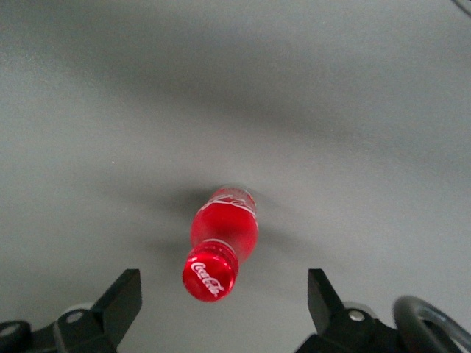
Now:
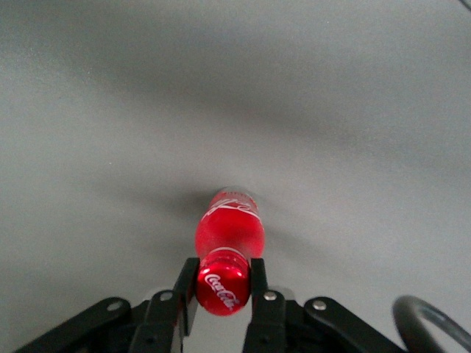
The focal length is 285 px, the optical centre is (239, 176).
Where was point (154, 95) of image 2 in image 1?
[155, 95]
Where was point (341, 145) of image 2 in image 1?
[338, 142]
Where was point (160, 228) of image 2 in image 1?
[162, 225]
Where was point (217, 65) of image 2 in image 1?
[216, 65]
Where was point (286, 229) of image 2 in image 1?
[285, 225]
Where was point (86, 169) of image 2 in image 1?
[89, 168]
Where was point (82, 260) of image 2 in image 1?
[86, 257]
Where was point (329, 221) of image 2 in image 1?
[326, 217]
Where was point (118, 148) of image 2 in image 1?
[120, 147]
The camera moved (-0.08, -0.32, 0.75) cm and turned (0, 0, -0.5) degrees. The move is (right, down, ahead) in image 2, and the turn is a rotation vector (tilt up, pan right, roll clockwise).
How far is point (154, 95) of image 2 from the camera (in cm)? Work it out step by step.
Match in image 1: (155, 95)
Lens distortion: small
Without the rotation = (155, 95) rotated by (0, 0, 0.5) degrees = (156, 94)
Disparity in x = 156 − 154 = 2 px, too small to triangulate
Depth ≈ 30.1 cm
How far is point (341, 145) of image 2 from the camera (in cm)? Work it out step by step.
Match in image 1: (338, 142)
Lens distortion: small
Without the rotation = (338, 142) rotated by (0, 0, 0.5) degrees = (338, 143)
Disparity in x = 338 − 341 = -3 px, too small to triangulate
Depth ≈ 30.0 cm
